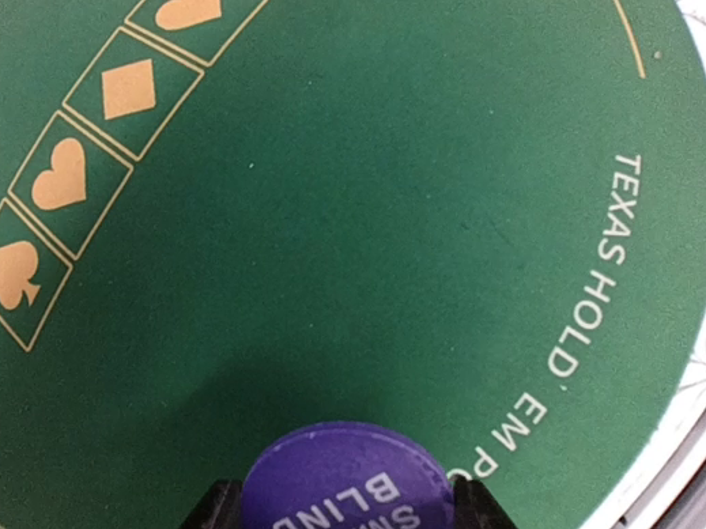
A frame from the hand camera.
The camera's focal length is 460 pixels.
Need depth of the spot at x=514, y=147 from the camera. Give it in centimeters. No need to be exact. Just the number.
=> 15
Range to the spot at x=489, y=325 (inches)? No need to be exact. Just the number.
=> 6
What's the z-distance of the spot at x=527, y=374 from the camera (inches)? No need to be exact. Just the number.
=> 6
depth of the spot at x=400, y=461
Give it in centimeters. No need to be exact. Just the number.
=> 8
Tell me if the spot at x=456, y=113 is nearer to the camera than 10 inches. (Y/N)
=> Y
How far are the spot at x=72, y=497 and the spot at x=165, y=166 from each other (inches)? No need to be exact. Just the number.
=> 5
